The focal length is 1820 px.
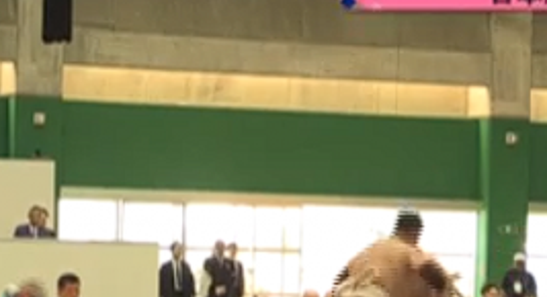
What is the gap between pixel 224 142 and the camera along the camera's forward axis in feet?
80.4

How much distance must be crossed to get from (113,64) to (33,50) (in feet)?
4.18

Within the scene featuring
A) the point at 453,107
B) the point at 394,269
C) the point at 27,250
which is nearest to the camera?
the point at 394,269

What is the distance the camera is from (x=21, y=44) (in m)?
23.6

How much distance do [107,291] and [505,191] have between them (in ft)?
27.5

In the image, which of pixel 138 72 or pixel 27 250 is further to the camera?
pixel 138 72

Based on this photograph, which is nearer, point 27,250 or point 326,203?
point 27,250

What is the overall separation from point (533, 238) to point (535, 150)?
4.14ft

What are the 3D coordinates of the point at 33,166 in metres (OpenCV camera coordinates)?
(-2.89, 0.22, 21.94)

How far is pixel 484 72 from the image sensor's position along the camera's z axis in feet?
84.3

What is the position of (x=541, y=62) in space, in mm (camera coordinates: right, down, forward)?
(3810, -1220, 26159)

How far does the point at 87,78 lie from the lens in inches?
972

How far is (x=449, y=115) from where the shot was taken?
26.0m

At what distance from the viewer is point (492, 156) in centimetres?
2518

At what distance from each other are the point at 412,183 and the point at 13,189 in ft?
20.0

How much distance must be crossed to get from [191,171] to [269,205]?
133cm

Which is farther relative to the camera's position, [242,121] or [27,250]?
[242,121]

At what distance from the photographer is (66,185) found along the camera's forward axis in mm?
23814

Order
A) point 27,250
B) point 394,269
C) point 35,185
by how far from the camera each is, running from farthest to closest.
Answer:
1. point 35,185
2. point 27,250
3. point 394,269

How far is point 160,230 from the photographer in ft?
80.6

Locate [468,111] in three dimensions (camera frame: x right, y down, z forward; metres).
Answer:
(2.76, -0.52, 26.10)

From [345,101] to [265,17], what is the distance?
66.9 inches

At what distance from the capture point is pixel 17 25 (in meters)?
23.8
